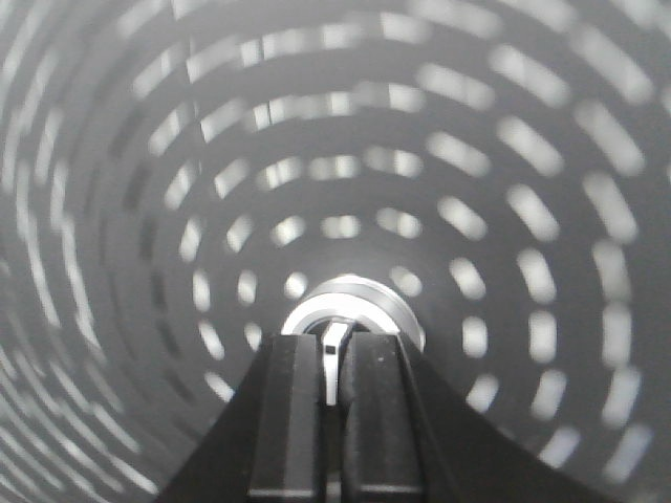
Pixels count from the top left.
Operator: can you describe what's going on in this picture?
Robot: a dark grey surface fills the view, covered in rings of pale dashes that circle around a shiny round piece. black gripper fingers reach in from the bottom toward that round piece. the picture is a bit blurry, so it's not clear what the surface belongs to.
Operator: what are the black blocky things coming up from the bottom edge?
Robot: those look like the fingers of the gripper.
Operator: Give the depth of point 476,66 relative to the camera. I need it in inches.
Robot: About 4.4 inches from the camera.
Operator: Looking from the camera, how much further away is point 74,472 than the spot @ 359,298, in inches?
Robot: Approximately 2.4 inches.
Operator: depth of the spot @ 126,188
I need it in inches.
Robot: Somewhere near 5.7 inches.
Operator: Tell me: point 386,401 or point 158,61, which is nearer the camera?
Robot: Should be point 386,401.
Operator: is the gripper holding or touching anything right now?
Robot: it's hard to tell, but the fingertips are right in front of a pale, shiny strip that may be between them or just behind them.
